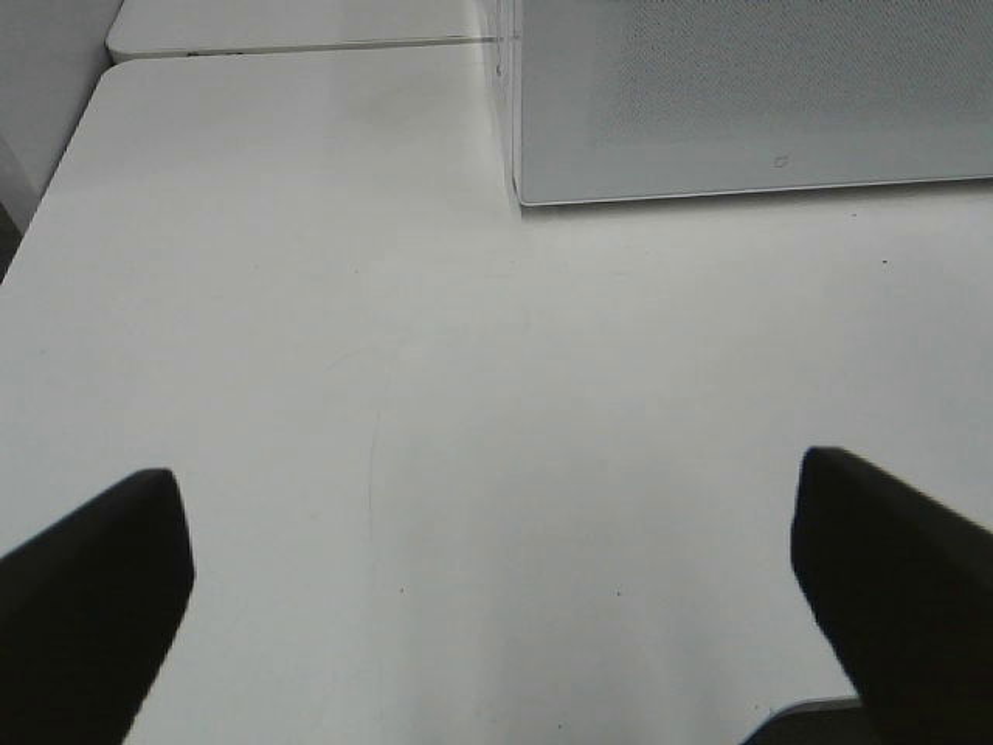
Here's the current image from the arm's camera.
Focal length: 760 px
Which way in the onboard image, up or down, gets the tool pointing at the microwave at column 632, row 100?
Up
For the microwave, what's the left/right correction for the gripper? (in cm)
9.0 centimeters to the right
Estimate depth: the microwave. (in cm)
46.7 centimeters
